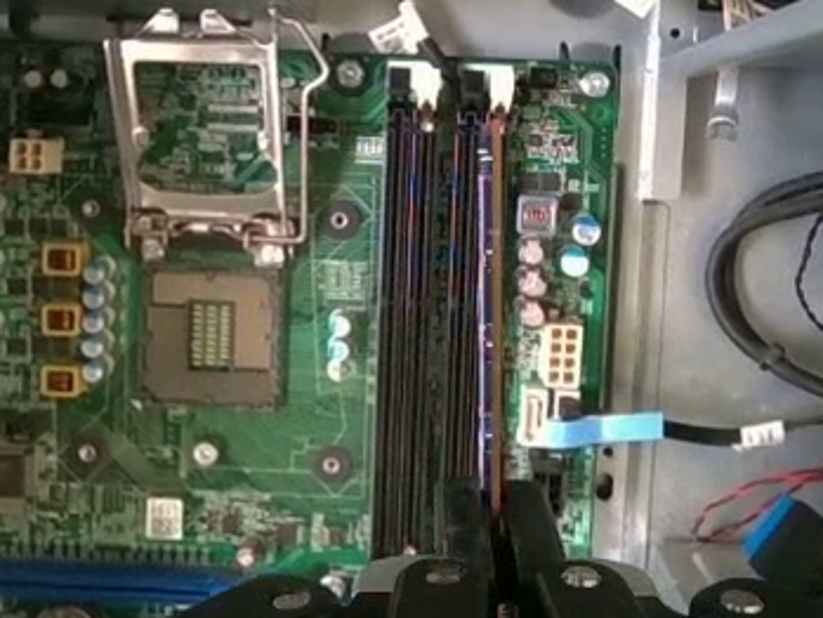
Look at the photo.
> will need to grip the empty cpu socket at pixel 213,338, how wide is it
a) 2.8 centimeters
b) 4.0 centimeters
b
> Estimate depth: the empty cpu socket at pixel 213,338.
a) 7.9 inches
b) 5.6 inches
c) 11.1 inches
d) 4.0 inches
c
